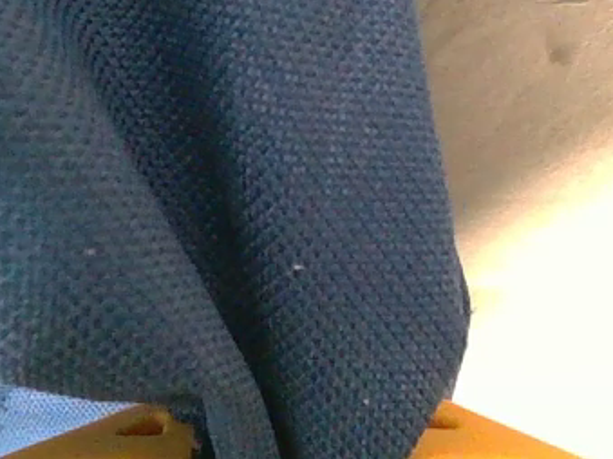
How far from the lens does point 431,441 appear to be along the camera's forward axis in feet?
0.251

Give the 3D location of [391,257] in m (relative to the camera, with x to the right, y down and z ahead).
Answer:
(0.008, 0.003, 0.071)

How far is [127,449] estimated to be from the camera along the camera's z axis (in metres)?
0.075

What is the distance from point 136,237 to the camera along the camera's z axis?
66 mm

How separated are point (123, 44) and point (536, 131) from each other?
0.098m

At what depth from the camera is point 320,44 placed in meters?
0.069

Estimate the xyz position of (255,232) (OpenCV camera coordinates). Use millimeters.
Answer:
(-5, 0, 71)

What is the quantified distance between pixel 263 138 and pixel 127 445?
0.035m

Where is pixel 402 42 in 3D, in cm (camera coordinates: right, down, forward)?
(1.0, -1.9, 7.2)

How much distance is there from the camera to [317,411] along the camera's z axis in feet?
0.232

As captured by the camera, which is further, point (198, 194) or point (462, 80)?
point (462, 80)

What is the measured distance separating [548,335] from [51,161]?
0.403 ft

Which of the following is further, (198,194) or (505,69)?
(505,69)

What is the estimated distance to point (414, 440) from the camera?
0.233ft

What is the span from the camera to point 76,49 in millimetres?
70

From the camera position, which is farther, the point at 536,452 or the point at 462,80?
the point at 462,80

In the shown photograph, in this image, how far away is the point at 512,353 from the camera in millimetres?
165

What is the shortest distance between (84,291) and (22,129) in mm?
16

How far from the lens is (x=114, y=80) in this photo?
0.237 feet

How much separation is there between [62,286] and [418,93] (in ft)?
0.129

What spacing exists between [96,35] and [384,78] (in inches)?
1.17
